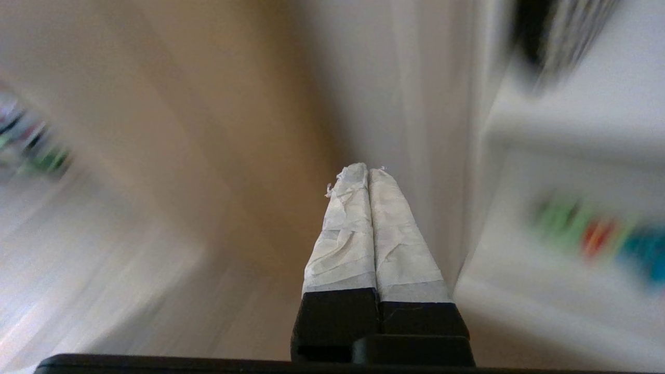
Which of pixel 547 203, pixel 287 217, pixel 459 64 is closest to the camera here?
pixel 459 64

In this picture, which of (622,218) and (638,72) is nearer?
(638,72)

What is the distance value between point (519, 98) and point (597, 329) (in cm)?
54.8

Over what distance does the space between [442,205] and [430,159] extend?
4.59 inches

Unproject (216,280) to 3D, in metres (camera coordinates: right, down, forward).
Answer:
(-0.366, 0.283, 1.066)

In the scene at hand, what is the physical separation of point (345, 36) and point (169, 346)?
965 millimetres

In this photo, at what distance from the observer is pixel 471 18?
386mm

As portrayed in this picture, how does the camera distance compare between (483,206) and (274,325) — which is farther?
(274,325)

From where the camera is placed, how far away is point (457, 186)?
55.5 centimetres

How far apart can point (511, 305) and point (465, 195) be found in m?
0.392

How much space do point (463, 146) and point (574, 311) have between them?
1.628 feet

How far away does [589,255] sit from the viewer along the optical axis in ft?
2.475

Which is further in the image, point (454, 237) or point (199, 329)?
point (199, 329)

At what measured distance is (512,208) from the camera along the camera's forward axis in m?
0.873

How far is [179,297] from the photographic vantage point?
105.2cm

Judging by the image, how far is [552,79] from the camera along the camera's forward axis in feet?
1.570

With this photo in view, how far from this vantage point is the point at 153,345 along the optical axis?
0.969 metres

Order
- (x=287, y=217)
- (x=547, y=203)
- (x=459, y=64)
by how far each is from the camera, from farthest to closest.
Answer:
(x=547, y=203), (x=287, y=217), (x=459, y=64)

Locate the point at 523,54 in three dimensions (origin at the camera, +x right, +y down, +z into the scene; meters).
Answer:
(0.287, -0.204, 0.501)

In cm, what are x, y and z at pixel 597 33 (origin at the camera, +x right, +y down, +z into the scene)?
(38.3, -22.7, 48.2)

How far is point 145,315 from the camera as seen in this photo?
1.028 metres

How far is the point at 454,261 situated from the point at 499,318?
0.199m

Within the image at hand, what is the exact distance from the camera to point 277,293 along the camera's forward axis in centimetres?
98.4
